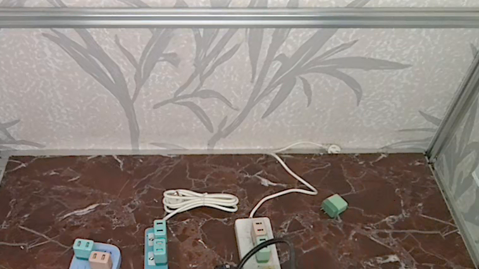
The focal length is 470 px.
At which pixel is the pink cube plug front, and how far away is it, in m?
(100, 261), 0.948 m
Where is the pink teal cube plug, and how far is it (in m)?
(261, 226), 1.003 m
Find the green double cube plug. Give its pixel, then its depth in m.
(334, 205), 1.107 m
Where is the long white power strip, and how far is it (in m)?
(258, 259), 0.997 m
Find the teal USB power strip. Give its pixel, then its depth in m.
(155, 239), 0.986 m
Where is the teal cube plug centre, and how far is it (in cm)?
(82, 247), 97.3 cm
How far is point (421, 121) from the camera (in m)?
1.224
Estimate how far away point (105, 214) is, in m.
1.125
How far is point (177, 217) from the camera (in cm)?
111.4
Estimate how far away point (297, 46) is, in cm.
105.4
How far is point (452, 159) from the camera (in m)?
1.227
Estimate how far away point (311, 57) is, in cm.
108.6
